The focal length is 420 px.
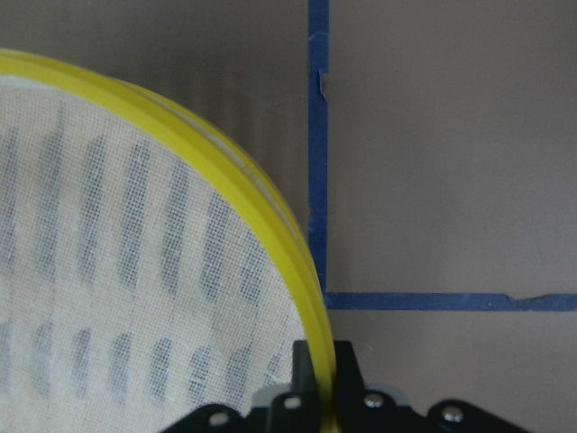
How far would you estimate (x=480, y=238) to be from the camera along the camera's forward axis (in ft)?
0.727

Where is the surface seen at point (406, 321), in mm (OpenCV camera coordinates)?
(64, 58, 231)

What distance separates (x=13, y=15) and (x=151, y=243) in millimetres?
146

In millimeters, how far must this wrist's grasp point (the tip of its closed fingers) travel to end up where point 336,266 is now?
74

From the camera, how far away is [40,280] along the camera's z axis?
0.159 meters

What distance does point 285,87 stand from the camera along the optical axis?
209 millimetres

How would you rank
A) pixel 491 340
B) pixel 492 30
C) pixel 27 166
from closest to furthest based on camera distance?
pixel 27 166, pixel 492 30, pixel 491 340

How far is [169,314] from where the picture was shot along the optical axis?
0.160 meters

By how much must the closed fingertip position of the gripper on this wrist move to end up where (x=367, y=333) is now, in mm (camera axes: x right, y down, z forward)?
(31, 7, 72)

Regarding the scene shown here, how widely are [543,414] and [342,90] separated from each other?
215mm

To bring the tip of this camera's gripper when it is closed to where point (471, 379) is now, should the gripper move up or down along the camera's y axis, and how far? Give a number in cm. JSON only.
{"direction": "down", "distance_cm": 3.4}

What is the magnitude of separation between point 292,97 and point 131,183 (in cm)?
9.5

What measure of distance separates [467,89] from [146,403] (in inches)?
8.02

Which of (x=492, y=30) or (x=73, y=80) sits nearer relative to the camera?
(x=73, y=80)

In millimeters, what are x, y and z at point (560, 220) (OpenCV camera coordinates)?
(141, 2, 219)

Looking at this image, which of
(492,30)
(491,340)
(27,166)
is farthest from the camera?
(491,340)

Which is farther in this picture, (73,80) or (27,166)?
(27,166)

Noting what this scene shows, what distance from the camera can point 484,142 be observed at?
0.697 feet

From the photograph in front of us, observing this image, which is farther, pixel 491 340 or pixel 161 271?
pixel 491 340

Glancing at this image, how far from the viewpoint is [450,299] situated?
0.228m

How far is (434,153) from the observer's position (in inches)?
8.42

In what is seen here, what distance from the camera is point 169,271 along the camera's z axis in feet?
0.514

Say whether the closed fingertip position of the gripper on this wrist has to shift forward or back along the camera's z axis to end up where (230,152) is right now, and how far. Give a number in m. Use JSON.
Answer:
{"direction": "back", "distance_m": 0.022}

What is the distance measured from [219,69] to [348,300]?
0.138m

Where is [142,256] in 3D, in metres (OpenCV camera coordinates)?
(-0.055, 0.015, 0.156)

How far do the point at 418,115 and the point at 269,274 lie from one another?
11.8cm

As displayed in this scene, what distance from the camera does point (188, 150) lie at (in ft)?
0.393
